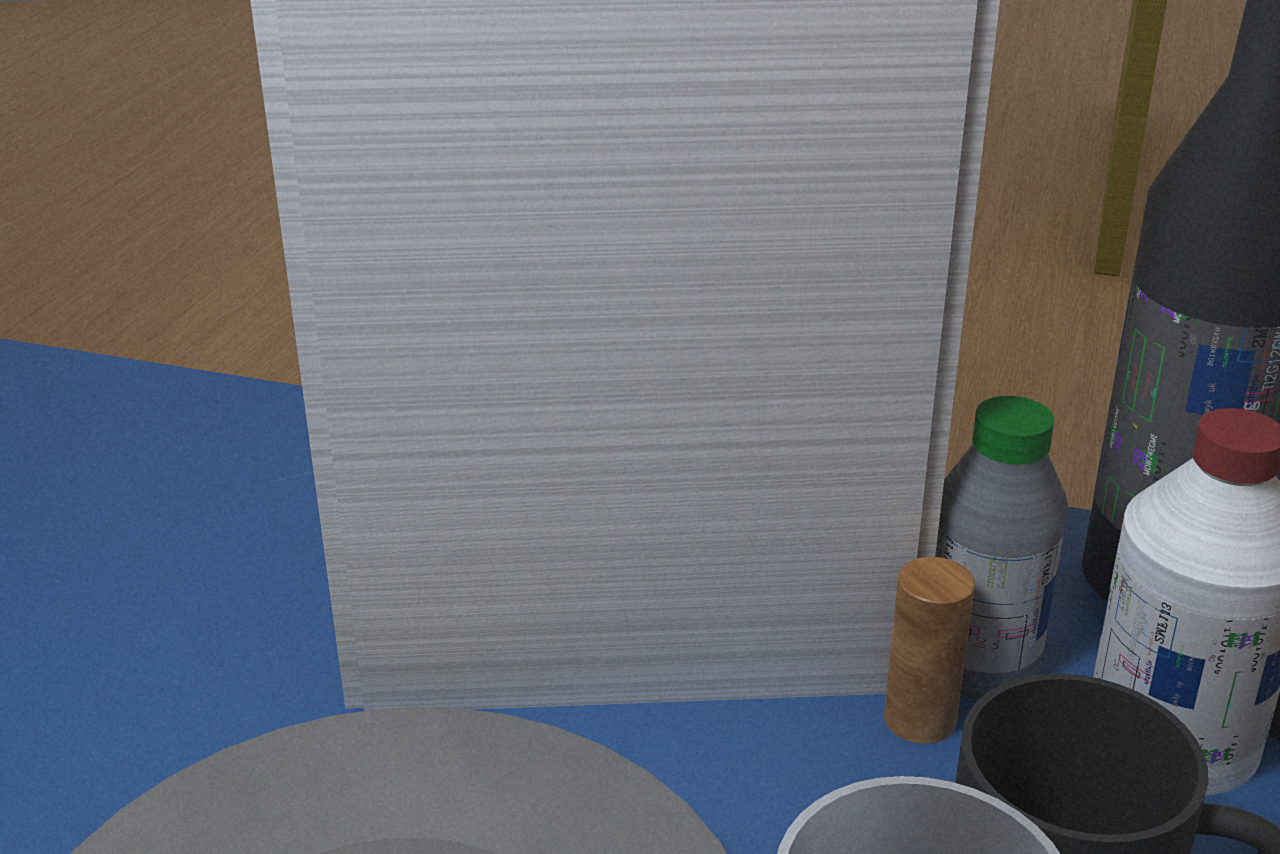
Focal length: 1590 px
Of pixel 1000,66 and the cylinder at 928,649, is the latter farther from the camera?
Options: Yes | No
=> No
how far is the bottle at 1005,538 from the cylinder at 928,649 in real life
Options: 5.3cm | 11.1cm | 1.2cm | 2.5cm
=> 5.3cm
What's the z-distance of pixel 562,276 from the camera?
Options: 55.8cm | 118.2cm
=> 55.8cm
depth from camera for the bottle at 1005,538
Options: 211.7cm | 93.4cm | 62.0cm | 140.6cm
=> 62.0cm
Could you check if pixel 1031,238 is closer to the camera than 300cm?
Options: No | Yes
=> Yes
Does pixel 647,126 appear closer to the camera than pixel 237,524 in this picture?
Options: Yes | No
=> Yes
